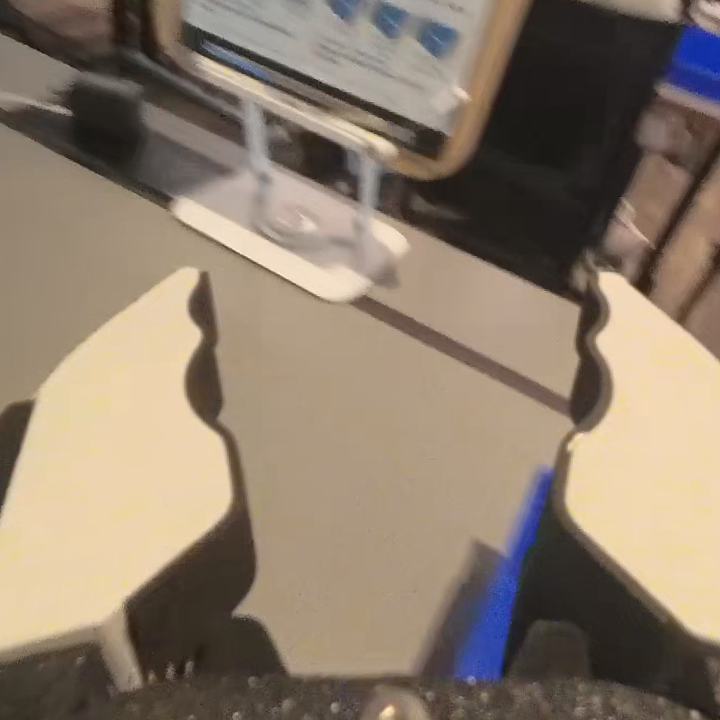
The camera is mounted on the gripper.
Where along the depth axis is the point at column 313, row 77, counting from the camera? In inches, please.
20.3
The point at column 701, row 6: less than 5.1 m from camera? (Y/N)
Y
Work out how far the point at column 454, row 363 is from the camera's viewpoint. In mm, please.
570
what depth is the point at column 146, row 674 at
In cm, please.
7.0
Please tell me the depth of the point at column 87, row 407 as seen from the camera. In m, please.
0.090
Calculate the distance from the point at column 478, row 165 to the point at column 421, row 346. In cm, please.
94.9
